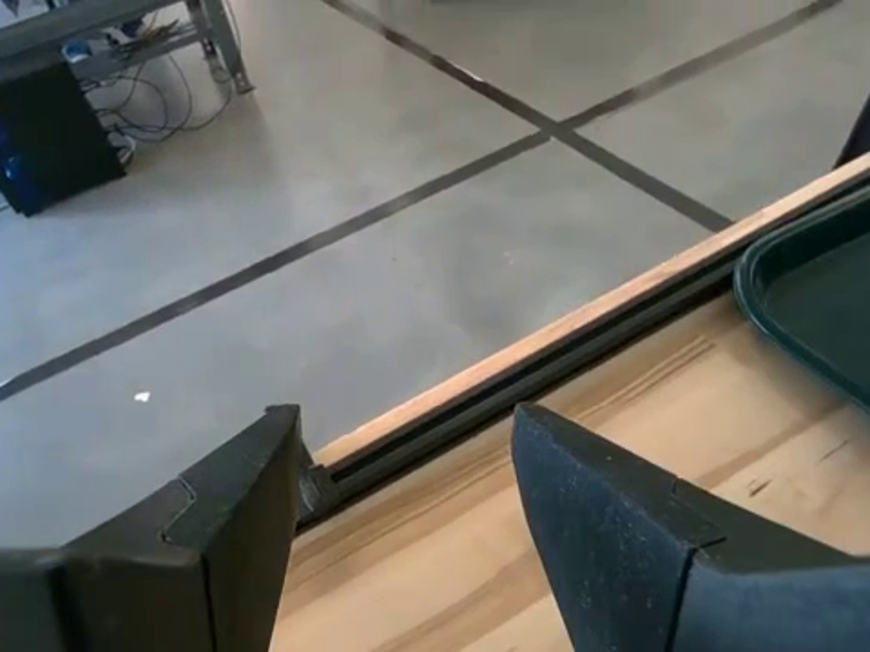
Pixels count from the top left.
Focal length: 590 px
Does the end effector have to travel left to line up with the tray at pixel [865, 272]? Return a boolean.
Answer: False
Would the tray at pixel [865, 272] remain out ahead of the end effector after it moves 0.36 metres forward? Return a boolean.
Answer: False
